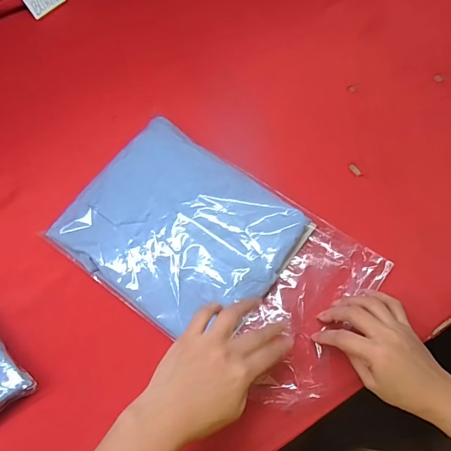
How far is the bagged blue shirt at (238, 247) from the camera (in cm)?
43.8
